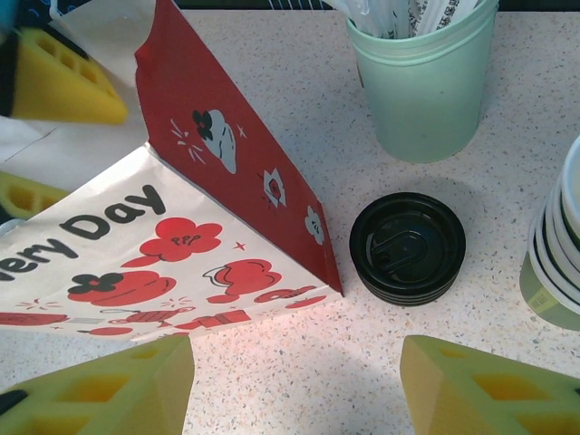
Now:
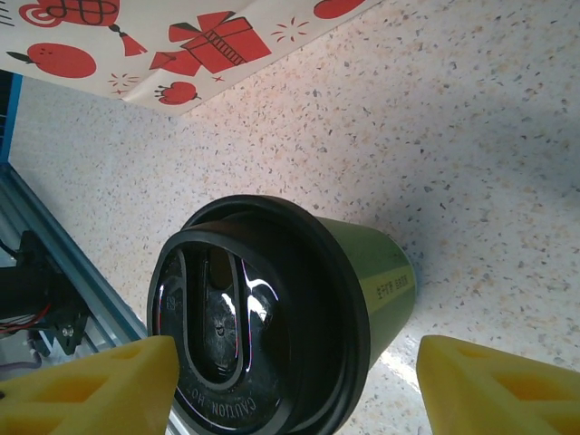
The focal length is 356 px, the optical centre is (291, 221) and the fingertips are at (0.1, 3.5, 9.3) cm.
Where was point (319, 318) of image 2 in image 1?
out of view
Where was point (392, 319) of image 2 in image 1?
out of view
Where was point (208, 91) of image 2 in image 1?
[197, 334]
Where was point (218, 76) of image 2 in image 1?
[209, 328]
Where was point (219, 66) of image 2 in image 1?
[213, 325]
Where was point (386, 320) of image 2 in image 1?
out of view
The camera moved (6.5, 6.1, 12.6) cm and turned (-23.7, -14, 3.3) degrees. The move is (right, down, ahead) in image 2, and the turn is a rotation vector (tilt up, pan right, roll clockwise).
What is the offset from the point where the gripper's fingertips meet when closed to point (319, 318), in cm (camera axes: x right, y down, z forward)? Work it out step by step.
Same point in image 1: out of view, so can't triangulate
Estimated depth ≈ 9.7 cm
Right of the camera = (x - centre x) × depth / focal length = (319 - 291) × 9.7 / 356 = 0.8 cm
Down from the camera = (y - centre y) × depth / focal length = (318 - 221) × 9.7 / 356 = 2.6 cm
From the fingertips = (right, down, depth) - fingertips = (0.8, 2.6, 9.7) - (0.1, 3.5, 9.3) = (0.7, -0.9, 0.4) cm
Between the fingers? maybe
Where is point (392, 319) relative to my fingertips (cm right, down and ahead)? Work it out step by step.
Same point in image 1: out of view, so can't triangulate
Estimated depth ≈ 15.3 cm
Right of the camera = (x - centre x) × depth / focal length = (392 - 291) × 15.3 / 356 = 4.3 cm
Down from the camera = (y - centre y) × depth / focal length = (319 - 221) × 15.3 / 356 = 4.2 cm
From the fingertips = (right, down, depth) - fingertips = (4.3, 4.2, 15.3) - (0.1, 3.5, 9.3) = (4.2, 0.7, 6.0) cm
Between the fingers? no
